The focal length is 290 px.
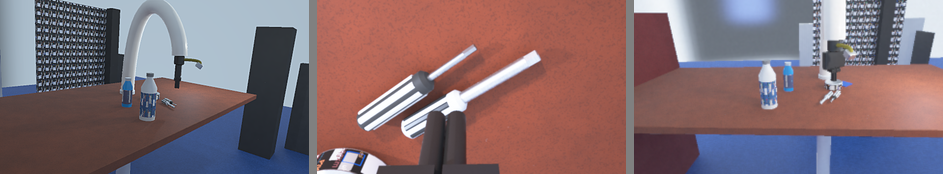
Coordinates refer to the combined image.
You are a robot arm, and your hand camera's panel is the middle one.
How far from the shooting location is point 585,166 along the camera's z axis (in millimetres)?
284

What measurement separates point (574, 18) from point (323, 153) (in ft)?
0.808

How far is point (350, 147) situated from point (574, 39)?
220mm

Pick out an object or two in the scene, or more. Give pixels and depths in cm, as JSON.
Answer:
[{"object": "screwdriver", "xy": [461, 98], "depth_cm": 22.8}]

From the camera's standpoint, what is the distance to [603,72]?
231mm

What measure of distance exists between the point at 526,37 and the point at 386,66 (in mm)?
111

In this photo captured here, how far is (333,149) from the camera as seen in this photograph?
0.270 m

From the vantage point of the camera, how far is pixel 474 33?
0.215 m

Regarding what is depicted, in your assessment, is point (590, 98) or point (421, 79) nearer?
point (421, 79)

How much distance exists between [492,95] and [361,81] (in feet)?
0.354

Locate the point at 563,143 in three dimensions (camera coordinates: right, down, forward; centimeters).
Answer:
(8.5, 5.2, 26.9)

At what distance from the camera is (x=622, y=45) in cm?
21.9

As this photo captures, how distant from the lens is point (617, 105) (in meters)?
0.247

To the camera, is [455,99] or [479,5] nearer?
[479,5]

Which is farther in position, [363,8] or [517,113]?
[517,113]

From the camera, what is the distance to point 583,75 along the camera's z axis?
9.17 inches

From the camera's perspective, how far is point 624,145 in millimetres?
270

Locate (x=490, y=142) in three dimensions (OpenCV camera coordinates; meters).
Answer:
(0.018, 0.052, 0.270)
